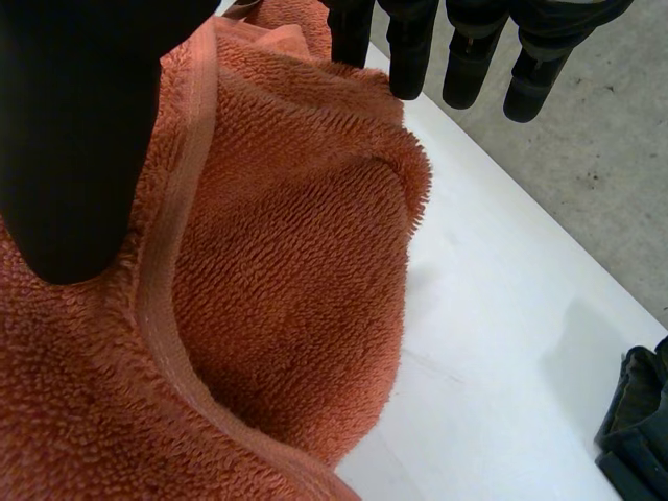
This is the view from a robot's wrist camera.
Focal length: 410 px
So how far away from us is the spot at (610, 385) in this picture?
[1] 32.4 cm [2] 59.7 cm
1
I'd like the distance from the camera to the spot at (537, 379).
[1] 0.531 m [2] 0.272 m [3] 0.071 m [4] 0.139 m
2
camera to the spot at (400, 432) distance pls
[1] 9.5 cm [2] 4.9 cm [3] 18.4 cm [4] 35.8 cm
3
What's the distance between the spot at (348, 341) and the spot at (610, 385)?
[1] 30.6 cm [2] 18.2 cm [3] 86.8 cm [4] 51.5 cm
1
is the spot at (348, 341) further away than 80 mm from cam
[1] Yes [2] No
1
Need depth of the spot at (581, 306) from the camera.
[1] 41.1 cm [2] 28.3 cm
1
